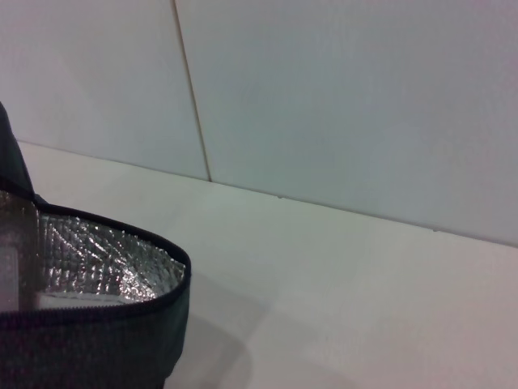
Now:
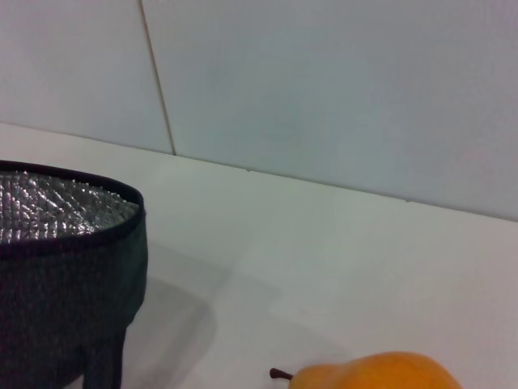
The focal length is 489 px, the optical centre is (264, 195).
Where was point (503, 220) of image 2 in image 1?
out of view
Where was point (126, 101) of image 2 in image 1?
[166, 132]
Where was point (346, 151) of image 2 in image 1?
[377, 182]
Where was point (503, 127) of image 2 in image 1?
out of view
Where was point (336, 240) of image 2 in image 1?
[368, 272]
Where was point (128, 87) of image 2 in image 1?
[168, 119]
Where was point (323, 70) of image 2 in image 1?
[354, 106]
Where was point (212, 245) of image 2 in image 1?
[247, 275]
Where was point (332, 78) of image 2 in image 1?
[363, 114]
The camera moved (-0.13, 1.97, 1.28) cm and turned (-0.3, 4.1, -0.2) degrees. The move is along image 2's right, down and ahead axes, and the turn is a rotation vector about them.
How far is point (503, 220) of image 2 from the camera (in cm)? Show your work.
In image 1: out of view, so can't triangulate
Estimated depth ~ 31.5 cm
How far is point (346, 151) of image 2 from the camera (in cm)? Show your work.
In image 1: (377, 182)
Lens distortion: small
Corrected for the turn = (377, 182) rotated by (0.3, -4.1, 0.2) degrees = (341, 180)
Disparity in y = 180 - 151 = 29 px
Pixels from centre = 180 - 195 = -15 px
Depth = (focal length * move down - pixels from centre * move ahead) / disparity = (489 * 1.97 - (-15) * 1.28) / 29 = (963.33 - (-19.2)) / 29 = 982.53 / 29 = 33.9 cm
